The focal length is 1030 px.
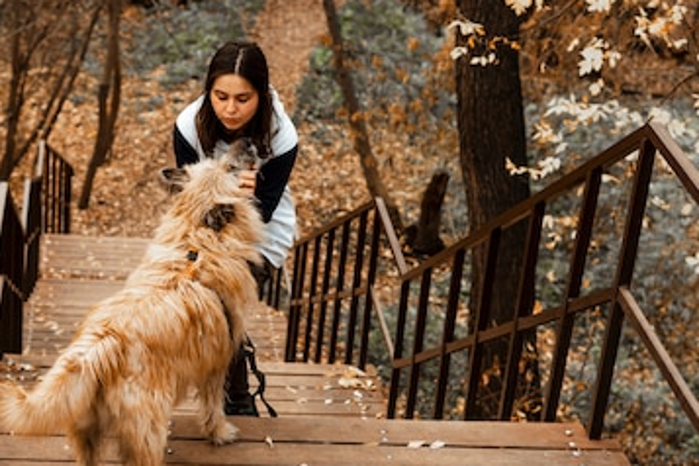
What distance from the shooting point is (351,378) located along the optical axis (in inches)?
281

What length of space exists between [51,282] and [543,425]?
6.45 meters

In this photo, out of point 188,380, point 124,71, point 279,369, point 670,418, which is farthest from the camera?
point 124,71

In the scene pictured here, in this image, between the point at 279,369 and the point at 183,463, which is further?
the point at 279,369

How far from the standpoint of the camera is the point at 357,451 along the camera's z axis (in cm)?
436

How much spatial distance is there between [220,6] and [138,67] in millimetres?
2636

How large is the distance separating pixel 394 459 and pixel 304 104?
13507 mm

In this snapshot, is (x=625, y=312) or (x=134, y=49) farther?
(x=134, y=49)

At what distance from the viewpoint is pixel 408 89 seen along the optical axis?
16.4 m

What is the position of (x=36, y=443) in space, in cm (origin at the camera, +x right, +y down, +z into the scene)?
(-127, 85, 406)

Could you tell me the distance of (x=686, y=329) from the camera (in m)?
10.8

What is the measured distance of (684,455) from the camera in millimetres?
9920

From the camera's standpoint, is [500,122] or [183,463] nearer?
[183,463]

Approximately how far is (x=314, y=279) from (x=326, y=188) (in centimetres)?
692

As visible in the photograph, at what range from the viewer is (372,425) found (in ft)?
15.2

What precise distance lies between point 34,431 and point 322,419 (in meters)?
1.77

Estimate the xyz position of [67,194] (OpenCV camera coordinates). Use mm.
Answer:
(-3931, -538, 14181)

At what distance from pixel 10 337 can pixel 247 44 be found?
3906 mm

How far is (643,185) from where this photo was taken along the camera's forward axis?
4313mm

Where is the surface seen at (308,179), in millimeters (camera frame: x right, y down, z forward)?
(-634, -818, 15805)

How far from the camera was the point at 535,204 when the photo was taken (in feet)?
16.3

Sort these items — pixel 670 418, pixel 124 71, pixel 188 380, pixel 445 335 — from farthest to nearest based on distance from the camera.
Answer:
pixel 124 71 > pixel 670 418 > pixel 445 335 > pixel 188 380

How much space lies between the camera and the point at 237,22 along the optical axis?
20.2 metres
